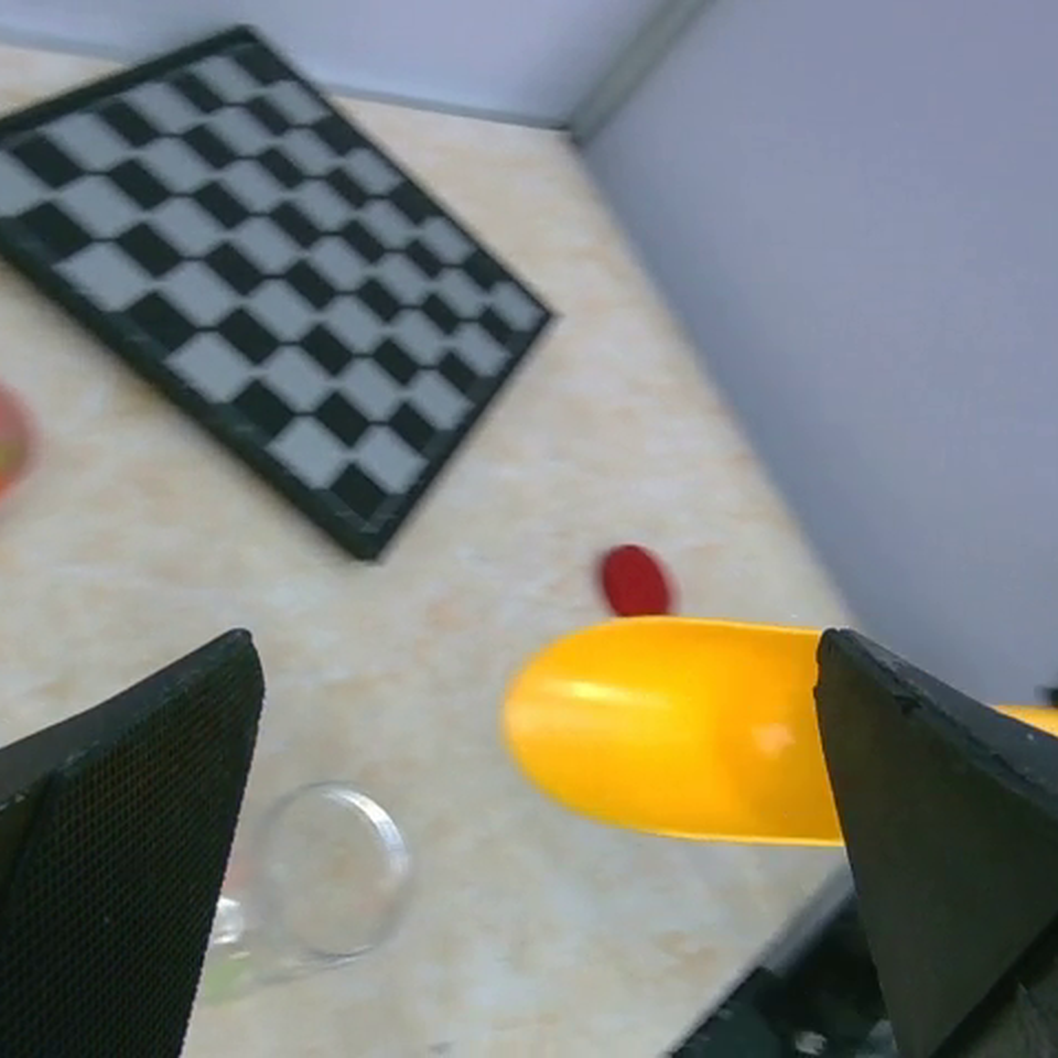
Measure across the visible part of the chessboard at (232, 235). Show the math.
Physical span ≈ 31.0 cm
Endpoints: (66, 94), (466, 434)
Span in the image = √((466 - 66)² + (434 - 94)²) = 525 px
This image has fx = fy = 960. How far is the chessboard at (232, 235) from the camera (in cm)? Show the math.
Distance = focal length · physical span / span in the image = 960 · 31.0 / 525 = 56.7 cm
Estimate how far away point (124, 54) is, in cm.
64.5
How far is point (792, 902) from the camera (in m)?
0.640
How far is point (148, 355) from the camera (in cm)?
50.7
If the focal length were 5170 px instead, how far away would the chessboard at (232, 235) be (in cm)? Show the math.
Distance = focal length · physical span / span in the image = 5170 · 31.0 / 525 = 305.3 cm
